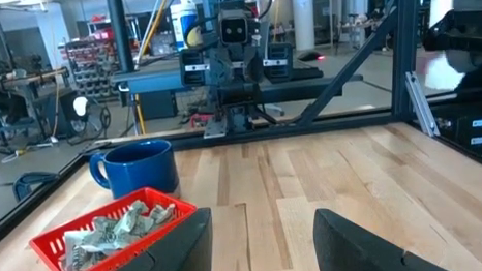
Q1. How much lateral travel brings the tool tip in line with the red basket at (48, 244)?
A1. Left by 8.3 inches

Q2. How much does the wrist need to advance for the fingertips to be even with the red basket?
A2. About 8.3 inches

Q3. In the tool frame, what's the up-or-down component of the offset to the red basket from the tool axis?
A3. Down by 5.9 inches

